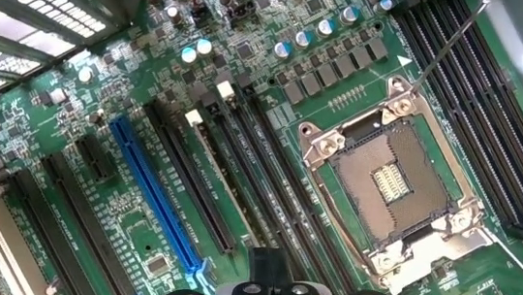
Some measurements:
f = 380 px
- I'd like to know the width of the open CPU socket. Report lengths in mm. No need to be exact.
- Approximately 79 mm
